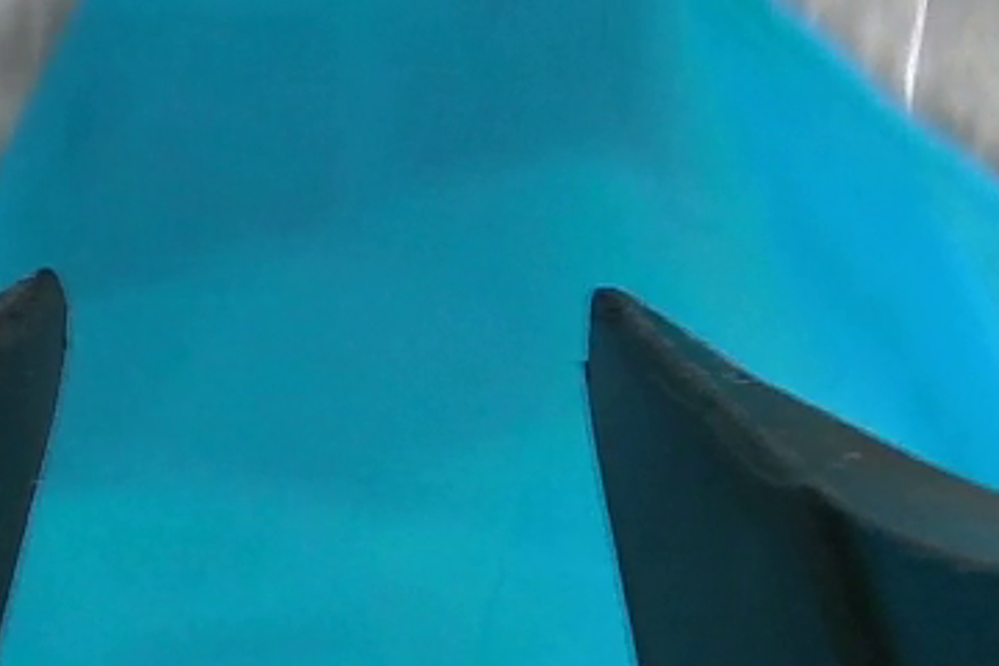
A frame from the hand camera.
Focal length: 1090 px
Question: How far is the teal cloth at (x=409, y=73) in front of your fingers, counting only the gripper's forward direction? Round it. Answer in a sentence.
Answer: Along the gripper's pointing direction, the teal cloth lies ahead of the fingertips by 0.05 m.

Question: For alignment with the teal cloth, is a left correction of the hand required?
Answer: Nope.

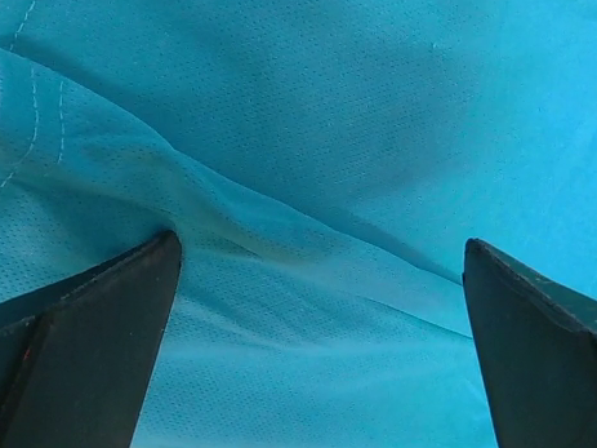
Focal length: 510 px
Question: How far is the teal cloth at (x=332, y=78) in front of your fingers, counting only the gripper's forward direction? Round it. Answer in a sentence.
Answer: Along the gripper's pointing direction, the teal cloth lies ahead of the fingertips by 0.04 m.

